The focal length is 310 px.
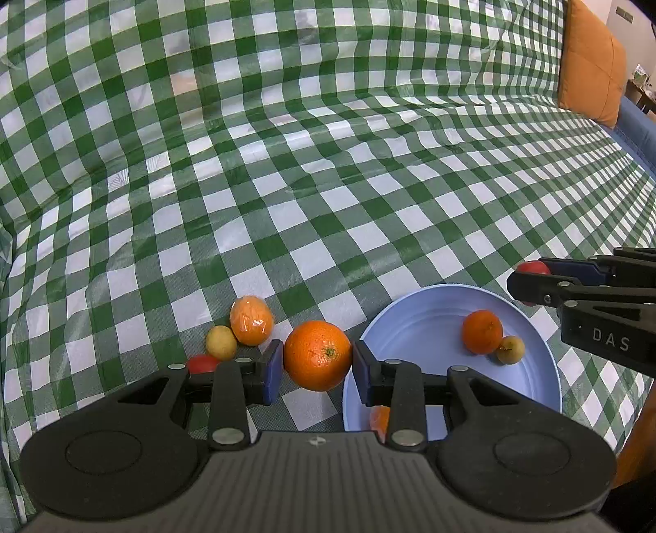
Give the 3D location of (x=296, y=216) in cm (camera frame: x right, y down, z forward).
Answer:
(-2.4, -5.8, 31.0)

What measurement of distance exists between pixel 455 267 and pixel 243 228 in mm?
220

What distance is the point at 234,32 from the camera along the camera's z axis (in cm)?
29.6

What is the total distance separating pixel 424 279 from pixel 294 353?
0.180m

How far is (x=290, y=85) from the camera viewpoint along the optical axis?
1.286 feet

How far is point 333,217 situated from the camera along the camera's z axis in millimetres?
311

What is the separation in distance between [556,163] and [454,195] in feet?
1.087

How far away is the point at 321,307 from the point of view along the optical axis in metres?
0.262

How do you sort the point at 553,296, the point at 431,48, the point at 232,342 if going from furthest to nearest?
the point at 431,48 → the point at 232,342 → the point at 553,296

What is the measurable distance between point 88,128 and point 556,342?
2.015 feet

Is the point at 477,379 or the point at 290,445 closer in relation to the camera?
the point at 290,445

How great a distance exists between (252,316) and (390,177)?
0.236m

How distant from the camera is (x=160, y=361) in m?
0.226

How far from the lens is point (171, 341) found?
0.237 m

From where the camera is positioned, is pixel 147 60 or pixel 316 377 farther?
pixel 147 60

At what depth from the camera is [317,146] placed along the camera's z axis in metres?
0.368

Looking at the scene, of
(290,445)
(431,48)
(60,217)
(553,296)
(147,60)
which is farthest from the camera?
(431,48)

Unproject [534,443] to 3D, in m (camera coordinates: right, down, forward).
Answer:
(0.048, 0.038, 0.047)

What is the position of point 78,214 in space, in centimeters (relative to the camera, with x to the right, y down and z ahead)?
(-31.8, -7.7, 30.3)

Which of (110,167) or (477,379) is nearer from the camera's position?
(477,379)

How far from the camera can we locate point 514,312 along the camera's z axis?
0.774 feet

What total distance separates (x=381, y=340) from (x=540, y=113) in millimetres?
729

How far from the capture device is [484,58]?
1.505ft
